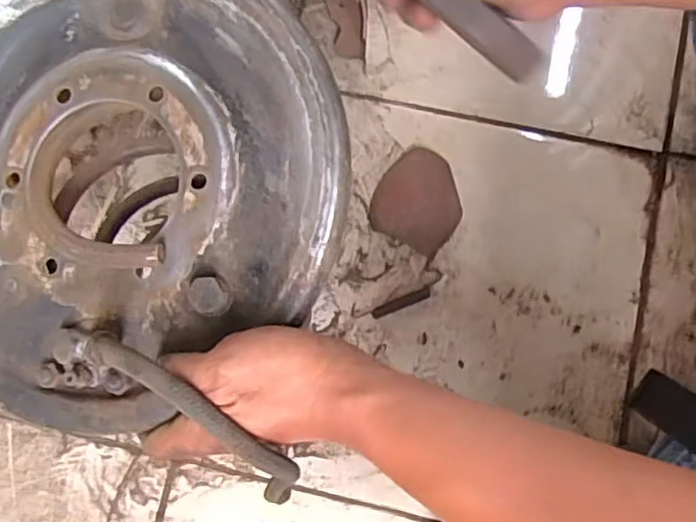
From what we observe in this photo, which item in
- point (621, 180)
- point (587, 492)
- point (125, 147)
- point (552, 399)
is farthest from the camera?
point (621, 180)

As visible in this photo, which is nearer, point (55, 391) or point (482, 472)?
point (482, 472)

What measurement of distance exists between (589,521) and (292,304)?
0.557 ft

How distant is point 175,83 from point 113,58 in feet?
0.132

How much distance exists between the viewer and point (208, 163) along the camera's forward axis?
1.169ft

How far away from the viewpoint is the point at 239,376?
0.291 meters

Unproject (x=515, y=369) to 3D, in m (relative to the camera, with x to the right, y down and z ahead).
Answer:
(0.159, 0.103, 0.617)

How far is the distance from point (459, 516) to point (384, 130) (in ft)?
1.612

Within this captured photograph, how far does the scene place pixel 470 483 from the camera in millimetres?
251

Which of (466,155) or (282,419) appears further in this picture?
(466,155)

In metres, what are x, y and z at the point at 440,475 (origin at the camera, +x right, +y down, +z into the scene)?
(0.038, 0.087, 0.259)

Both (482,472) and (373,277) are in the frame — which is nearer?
(482,472)

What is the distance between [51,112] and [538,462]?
0.317m

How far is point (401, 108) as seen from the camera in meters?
0.695

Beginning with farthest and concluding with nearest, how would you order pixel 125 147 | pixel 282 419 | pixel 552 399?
pixel 552 399 → pixel 125 147 → pixel 282 419

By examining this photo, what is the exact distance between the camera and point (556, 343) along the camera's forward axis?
2.057 ft

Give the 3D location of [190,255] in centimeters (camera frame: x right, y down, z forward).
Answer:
(-8.5, -0.3, 35.0)

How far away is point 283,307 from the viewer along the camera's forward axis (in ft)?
1.082

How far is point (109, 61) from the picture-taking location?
1.223ft

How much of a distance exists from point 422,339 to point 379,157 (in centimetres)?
19.3

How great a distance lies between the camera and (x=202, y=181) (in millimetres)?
358

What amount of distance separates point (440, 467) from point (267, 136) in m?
0.206

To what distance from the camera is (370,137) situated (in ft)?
2.253
